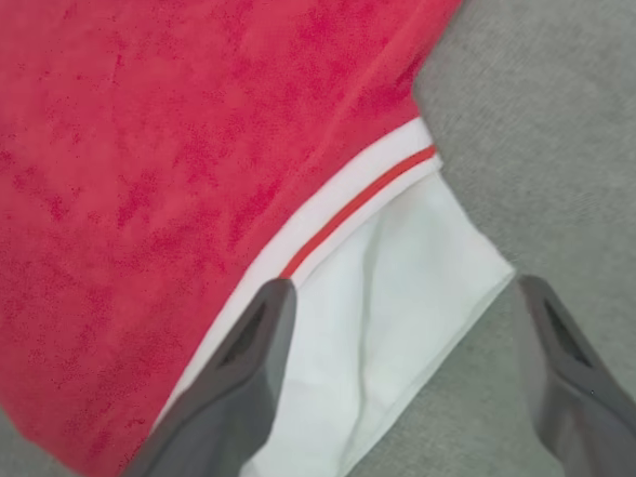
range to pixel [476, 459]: 17 cm
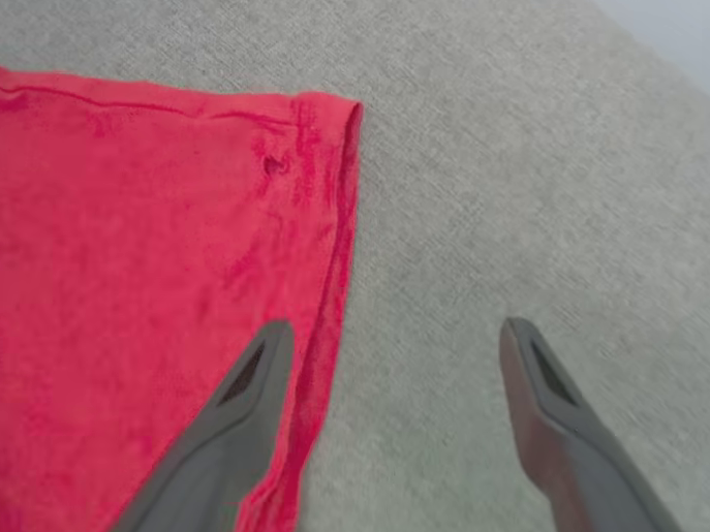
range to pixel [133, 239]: 21 cm
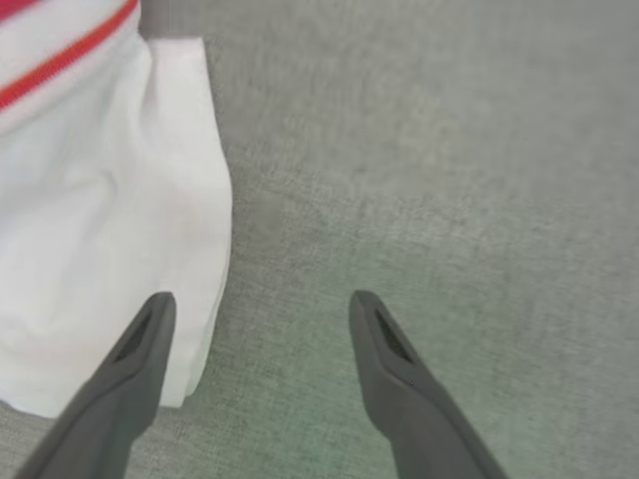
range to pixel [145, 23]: 14 cm
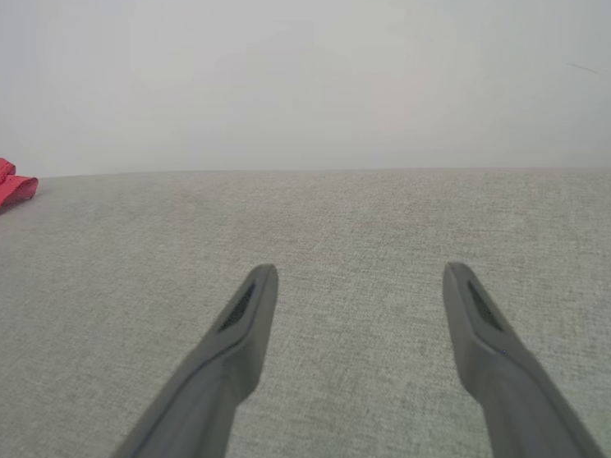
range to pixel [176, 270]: 26 cm
